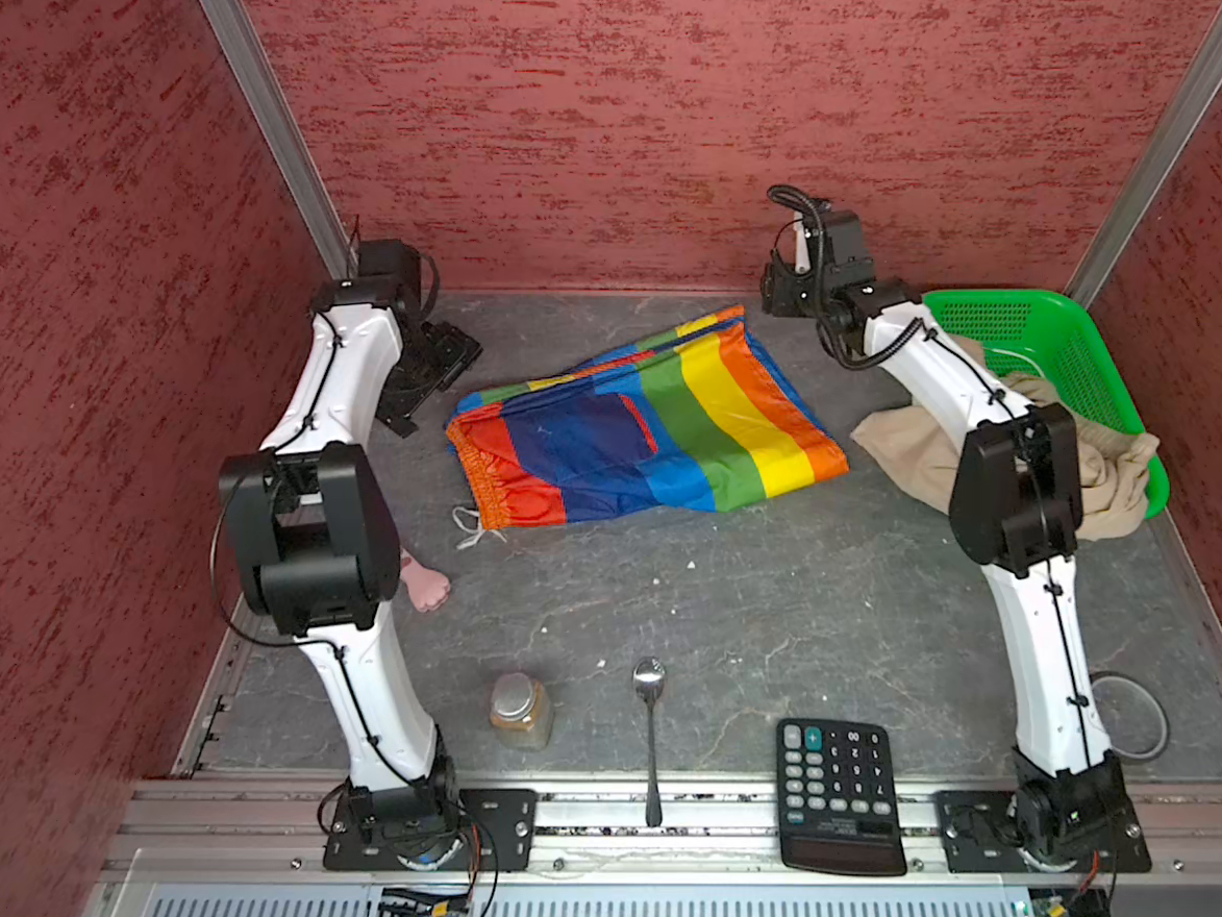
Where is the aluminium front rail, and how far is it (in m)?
(205, 834), 0.762 m
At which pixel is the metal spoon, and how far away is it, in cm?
(651, 676), 84.4 cm
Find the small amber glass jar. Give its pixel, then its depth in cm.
(522, 711), 72.3 cm
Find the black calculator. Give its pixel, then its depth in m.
(840, 799), 0.755 m
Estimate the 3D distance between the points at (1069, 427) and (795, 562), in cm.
42.0
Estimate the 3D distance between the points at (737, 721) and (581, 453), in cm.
36.5
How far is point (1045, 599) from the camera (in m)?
0.64
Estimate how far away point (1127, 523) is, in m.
0.84
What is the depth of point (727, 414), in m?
1.06
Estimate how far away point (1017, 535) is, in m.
0.62
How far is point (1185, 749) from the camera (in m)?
0.81
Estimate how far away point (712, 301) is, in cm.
124.6
